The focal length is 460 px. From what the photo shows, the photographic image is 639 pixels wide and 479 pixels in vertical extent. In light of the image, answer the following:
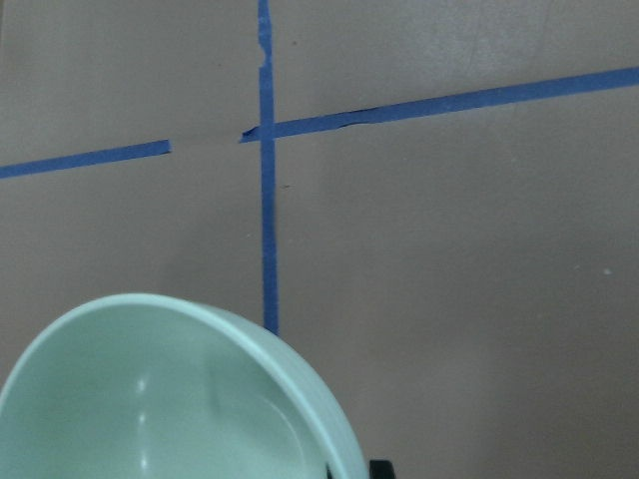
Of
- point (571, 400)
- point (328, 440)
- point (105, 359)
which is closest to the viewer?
point (328, 440)

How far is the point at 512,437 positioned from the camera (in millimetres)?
236

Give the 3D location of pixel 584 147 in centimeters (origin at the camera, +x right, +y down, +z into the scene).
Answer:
(13.9, -4.8, 24.3)

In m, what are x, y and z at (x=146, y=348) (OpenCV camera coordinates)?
(-0.068, 0.043, 0.181)

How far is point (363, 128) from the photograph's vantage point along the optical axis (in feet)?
0.92

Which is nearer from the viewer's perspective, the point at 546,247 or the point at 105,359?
the point at 105,359

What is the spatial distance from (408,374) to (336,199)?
0.357 feet

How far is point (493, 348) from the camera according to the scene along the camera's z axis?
244 mm

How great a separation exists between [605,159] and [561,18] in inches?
3.27

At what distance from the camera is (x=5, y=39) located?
14.85 inches

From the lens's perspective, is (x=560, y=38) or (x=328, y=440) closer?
(x=328, y=440)

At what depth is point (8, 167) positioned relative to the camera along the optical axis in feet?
1.18

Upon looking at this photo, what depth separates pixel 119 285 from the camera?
315 millimetres

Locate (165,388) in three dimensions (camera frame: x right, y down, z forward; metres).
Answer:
(-0.063, 0.061, 0.186)

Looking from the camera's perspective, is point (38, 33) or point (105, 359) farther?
point (38, 33)

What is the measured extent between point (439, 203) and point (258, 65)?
0.15m

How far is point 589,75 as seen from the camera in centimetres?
24.6

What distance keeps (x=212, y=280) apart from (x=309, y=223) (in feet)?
0.24

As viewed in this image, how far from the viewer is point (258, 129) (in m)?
0.30

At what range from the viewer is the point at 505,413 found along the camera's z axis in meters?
0.24

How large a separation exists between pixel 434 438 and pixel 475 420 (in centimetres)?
2.4

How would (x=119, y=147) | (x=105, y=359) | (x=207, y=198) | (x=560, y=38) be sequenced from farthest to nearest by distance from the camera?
1. (x=119, y=147)
2. (x=207, y=198)
3. (x=560, y=38)
4. (x=105, y=359)

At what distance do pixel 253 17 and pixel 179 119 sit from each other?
8.5 cm
